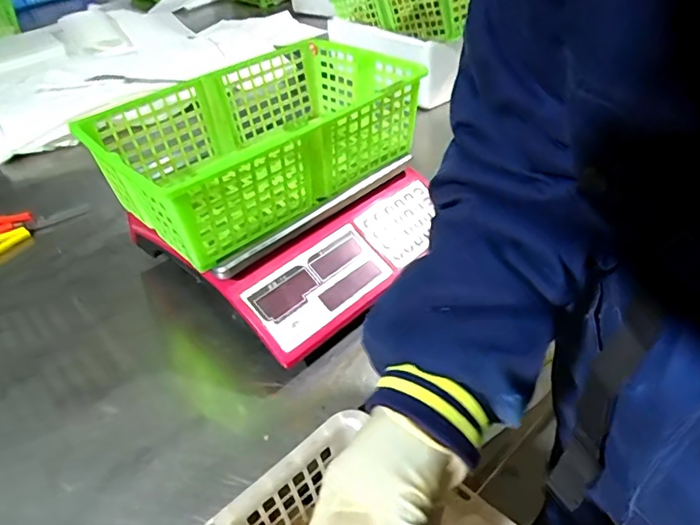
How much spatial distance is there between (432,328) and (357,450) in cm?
8.6

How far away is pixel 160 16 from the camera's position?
4.601 ft

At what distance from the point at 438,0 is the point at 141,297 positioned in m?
0.643

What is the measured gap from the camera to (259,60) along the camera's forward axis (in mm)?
670

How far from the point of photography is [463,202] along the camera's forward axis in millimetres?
375

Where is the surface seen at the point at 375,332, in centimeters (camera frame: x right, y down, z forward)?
(1.6, 4.5, 33.7)

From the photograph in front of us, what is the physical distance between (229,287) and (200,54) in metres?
0.902

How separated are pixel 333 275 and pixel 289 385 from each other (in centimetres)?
12.5

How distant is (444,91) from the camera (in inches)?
37.43

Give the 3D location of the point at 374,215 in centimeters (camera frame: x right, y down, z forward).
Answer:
(2.8, -5.5, 62.1)

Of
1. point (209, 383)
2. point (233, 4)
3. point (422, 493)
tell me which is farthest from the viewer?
point (233, 4)

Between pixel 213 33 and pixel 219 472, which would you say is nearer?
pixel 219 472

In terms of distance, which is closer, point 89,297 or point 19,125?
point 89,297

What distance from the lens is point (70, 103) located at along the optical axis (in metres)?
0.960

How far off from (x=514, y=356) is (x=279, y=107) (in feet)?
1.685

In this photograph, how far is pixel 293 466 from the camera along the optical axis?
42.8 centimetres

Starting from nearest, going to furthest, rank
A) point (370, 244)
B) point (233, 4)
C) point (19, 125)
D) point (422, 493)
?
point (422, 493) → point (370, 244) → point (19, 125) → point (233, 4)

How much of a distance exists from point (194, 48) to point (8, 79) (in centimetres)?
38.7

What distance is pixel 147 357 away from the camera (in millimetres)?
570

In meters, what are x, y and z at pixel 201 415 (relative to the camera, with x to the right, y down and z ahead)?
(-0.145, 0.149, 0.518)

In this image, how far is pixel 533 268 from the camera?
1.104 ft

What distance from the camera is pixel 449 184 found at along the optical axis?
0.388 meters
